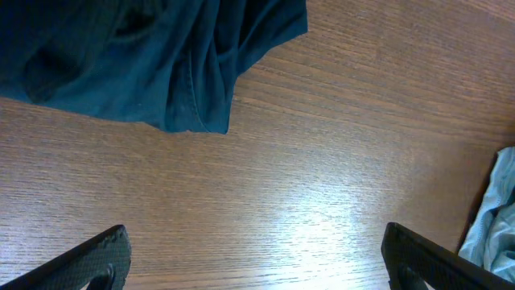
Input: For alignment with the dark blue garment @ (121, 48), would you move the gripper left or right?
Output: left
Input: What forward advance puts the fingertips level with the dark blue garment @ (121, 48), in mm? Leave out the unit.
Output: 54
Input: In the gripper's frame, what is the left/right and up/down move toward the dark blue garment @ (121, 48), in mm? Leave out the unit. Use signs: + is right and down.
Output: -62, -60
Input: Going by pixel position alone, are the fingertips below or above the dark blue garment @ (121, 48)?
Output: below
